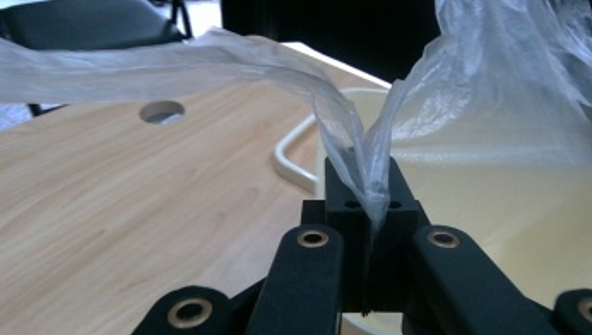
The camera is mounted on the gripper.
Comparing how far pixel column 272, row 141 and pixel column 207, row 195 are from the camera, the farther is pixel column 272, row 141.
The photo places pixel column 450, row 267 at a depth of 6.4 centimeters.
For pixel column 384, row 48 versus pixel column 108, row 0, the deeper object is pixel column 384, row 48.
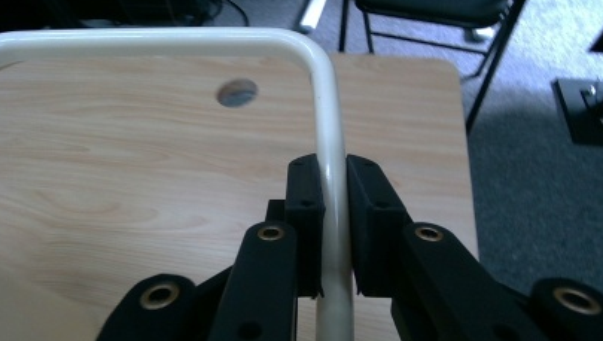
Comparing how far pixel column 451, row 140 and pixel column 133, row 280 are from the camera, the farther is pixel column 451, row 140.
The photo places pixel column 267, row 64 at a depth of 40.7 centimeters.
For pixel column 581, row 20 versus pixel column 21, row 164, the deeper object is pixel column 581, row 20.
